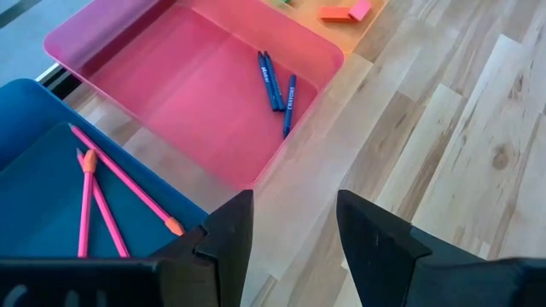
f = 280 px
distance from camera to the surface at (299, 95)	0.343 m
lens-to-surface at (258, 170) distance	0.309 m
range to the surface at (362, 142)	0.331 m
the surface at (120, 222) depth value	0.278 m
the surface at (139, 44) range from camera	0.348 m
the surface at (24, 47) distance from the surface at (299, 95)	0.340 m
